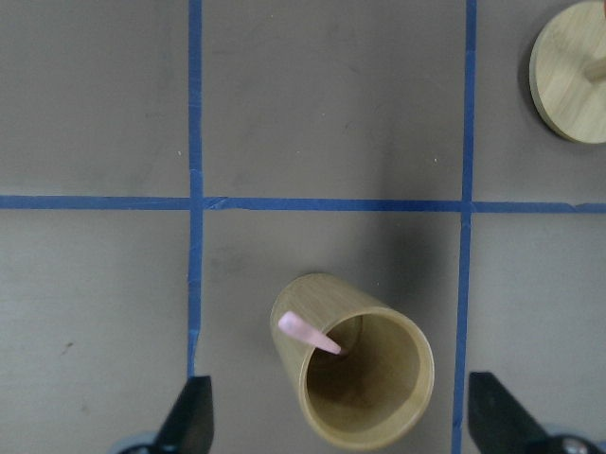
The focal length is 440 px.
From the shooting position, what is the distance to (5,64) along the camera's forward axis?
318 millimetres

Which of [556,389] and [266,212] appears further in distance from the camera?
[556,389]

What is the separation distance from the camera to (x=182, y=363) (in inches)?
13.90

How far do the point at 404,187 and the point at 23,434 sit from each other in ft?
1.183

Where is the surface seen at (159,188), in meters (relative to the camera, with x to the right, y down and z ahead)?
(-0.113, -0.030, 0.343)

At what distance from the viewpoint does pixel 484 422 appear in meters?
0.134

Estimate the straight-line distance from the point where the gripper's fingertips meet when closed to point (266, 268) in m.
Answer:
0.208

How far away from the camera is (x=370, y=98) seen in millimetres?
371

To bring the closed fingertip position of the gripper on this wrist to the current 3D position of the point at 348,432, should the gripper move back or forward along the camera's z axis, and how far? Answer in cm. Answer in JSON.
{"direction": "forward", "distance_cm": 9.6}

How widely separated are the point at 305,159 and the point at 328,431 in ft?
0.680

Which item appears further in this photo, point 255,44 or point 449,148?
point 449,148

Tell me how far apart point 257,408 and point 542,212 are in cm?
31.0

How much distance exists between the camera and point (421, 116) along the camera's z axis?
1.248ft

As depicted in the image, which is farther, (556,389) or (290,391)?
(556,389)

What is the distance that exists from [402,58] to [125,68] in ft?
0.736

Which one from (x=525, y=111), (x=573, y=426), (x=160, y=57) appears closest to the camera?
(x=160, y=57)

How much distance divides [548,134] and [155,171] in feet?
1.144

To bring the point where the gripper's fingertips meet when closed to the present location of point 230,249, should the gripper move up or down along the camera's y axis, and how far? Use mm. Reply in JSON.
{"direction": "up", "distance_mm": 40}

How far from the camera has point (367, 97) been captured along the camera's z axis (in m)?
0.371

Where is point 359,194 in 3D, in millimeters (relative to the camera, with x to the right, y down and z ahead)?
(46, -28, 374)

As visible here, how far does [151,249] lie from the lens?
0.344 m

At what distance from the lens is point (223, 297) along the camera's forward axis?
0.357m

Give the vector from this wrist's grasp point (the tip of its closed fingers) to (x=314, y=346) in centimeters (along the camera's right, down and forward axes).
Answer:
(-0.6, 0.8, 8.1)

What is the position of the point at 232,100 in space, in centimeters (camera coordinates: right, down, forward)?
(-5.8, -10.0, 35.0)

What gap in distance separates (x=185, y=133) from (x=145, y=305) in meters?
0.138

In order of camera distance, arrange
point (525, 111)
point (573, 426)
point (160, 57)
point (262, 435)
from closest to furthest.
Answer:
point (160, 57), point (262, 435), point (525, 111), point (573, 426)

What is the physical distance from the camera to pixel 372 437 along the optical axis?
254mm
